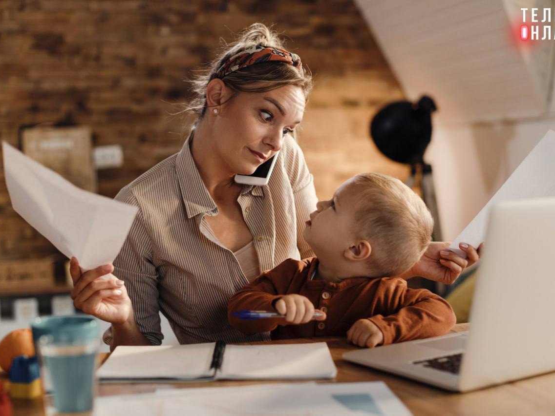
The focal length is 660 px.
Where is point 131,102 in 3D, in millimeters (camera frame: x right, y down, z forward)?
(-875, -635, 3942)

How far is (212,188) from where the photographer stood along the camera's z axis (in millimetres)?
1575

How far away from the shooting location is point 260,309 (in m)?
1.18

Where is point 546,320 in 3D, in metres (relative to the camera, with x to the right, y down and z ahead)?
(0.37, 0.15, 0.89)

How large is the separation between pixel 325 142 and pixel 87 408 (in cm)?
349

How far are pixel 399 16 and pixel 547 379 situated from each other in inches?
125

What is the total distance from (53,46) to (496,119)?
2.55 metres

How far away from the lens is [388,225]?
1.26m

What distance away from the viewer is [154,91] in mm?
3950

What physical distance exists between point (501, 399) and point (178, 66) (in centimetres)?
342

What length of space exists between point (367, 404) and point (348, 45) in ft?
11.8

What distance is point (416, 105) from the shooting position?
346cm

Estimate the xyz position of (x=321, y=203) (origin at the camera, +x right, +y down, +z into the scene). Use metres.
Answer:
(0.09, -0.01, 1.38)

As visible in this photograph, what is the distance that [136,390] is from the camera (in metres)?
0.89

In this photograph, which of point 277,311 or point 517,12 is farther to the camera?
point 517,12

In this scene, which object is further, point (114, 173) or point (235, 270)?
point (114, 173)

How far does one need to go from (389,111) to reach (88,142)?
1.75m

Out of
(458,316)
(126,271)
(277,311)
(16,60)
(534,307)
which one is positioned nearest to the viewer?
(534,307)

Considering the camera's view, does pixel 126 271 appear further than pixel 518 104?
No

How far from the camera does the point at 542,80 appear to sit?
3086mm

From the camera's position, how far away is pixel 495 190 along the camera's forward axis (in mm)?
3511

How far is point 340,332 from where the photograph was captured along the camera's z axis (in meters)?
1.24

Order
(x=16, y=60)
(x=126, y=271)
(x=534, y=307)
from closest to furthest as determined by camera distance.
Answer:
(x=534, y=307) → (x=126, y=271) → (x=16, y=60)
